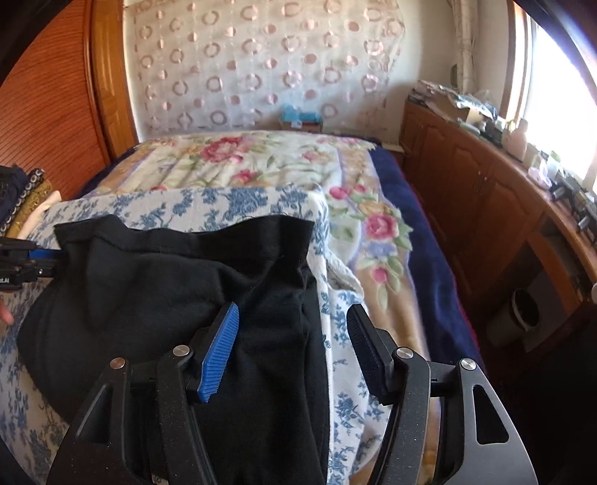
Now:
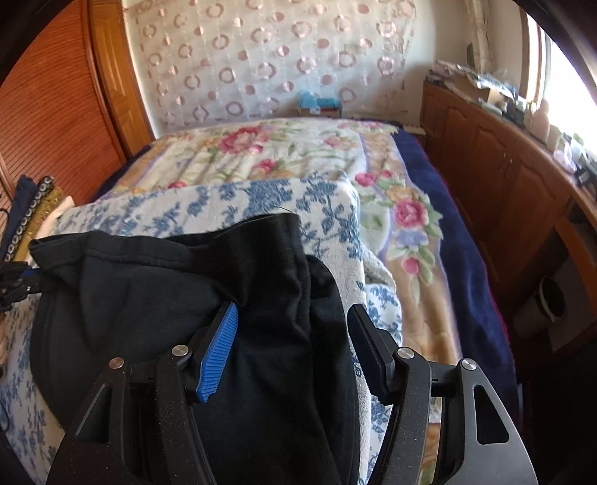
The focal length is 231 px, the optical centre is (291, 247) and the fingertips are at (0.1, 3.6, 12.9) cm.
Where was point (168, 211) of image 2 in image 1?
[154, 210]
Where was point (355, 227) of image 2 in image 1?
[320, 231]
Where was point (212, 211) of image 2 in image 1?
[195, 212]
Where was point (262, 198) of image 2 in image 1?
[241, 203]
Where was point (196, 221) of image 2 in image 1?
[180, 221]
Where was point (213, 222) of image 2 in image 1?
[196, 222]
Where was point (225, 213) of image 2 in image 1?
[207, 215]
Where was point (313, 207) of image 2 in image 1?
[286, 212]
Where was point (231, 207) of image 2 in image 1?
[213, 209]
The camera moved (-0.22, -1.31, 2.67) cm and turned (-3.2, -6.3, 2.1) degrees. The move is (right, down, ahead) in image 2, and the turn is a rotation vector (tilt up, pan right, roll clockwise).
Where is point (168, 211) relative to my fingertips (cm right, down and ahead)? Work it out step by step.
Match in image 1: (154, 210)
Lens distortion: too large to triangulate
Depth ≈ 23.2 cm
Right of the camera ≈ -14.0 cm
Down from the camera ≈ -4.0 cm
From the fingertips = (right, down, depth) - fingertips = (-14.0, -4.0, 23.2) - (0.1, 3.6, 12.9) = (-14.1, -7.6, 10.3) cm
Is that point where the fingertips would close? no
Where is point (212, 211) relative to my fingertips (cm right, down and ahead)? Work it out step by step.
Match in image 1: (195, 212)
Lens distortion: small
Corrected for the turn = (195, 212) rotated by (3.2, 6.3, -2.1) degrees = (221, 203)
Parallax in x = 221 - 212 = 9 px, too small to triangulate
Depth ≈ 22.1 cm
Right of the camera ≈ -8.0 cm
Down from the camera ≈ -3.6 cm
From the fingertips = (right, down, depth) - fingertips = (-8.0, -3.6, 22.1) - (0.1, 3.6, 12.9) = (-8.1, -7.2, 9.2) cm
Is that point where the fingertips would close? no
